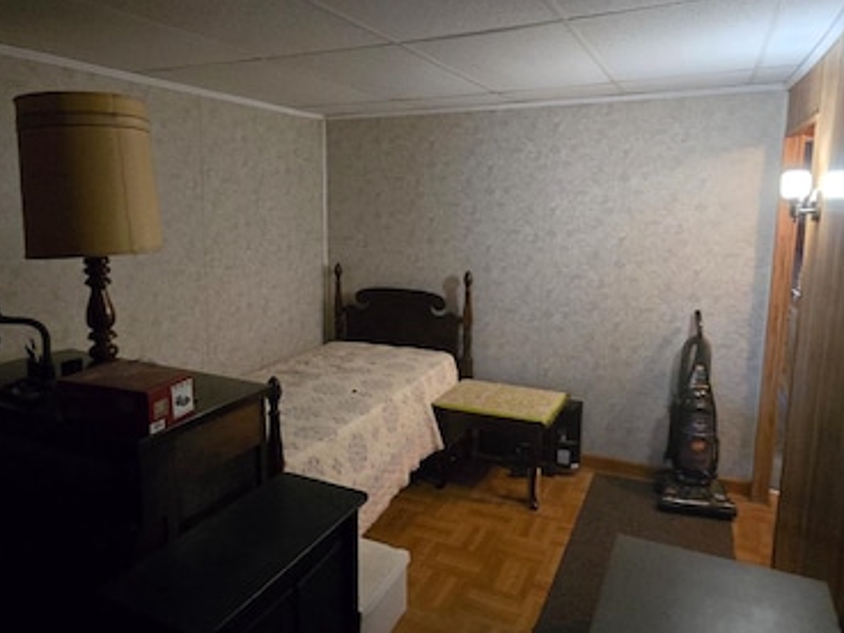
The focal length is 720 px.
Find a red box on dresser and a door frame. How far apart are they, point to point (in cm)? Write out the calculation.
Red box on dresser: pixel (129, 395), depth ≈ 188.6 cm
Door frame: pixel (778, 319), depth ≈ 368.8 cm
Difference across the image ≈ 268.7 cm
Depth difference = 368.8 - 188.6 = 180.2 cm
Distance = sqrt(difference across the image^2 + depth difference^2) = sqrt(268.7^2 + 180.2^2) = 323.5 cm
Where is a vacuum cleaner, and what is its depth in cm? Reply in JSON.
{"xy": [693, 439], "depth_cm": 367.9}
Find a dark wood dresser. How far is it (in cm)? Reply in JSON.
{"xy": [81, 480], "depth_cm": 201.0}
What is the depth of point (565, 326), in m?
4.19
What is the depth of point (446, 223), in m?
4.43
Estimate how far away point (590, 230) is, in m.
4.05
